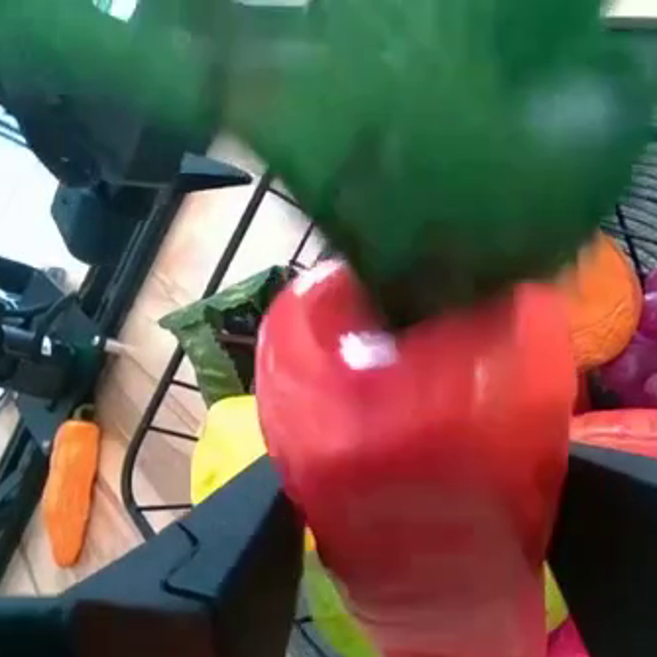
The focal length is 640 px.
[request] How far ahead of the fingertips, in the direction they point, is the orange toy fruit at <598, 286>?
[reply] 90 mm forward.
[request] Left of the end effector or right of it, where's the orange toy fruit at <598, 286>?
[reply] I'd say right.
